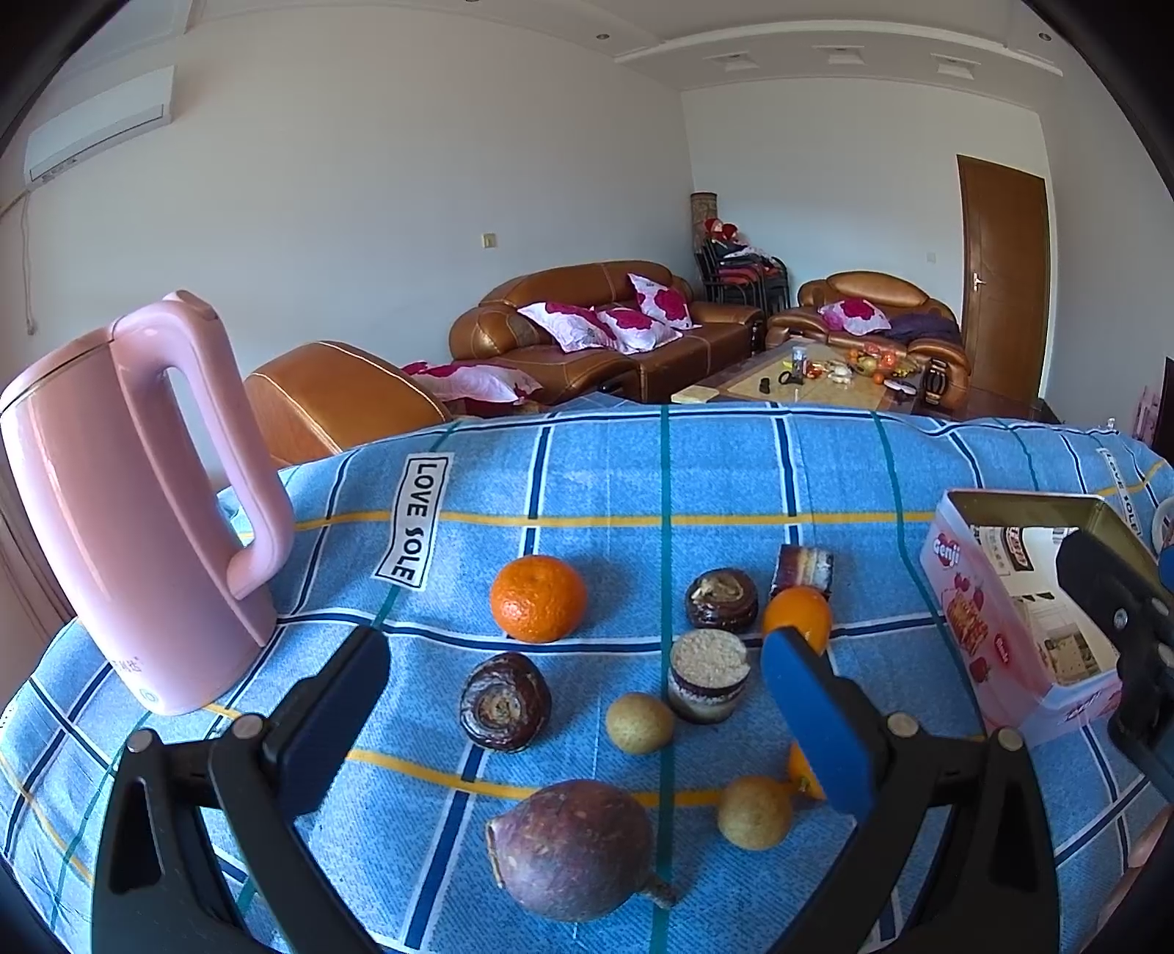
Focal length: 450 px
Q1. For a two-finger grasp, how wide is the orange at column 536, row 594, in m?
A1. 0.047 metres

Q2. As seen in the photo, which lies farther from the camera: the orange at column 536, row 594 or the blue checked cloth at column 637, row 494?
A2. the blue checked cloth

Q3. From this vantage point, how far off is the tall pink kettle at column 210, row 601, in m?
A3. 0.189 metres

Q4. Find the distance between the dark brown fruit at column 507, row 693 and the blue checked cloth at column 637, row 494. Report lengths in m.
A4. 0.145 metres

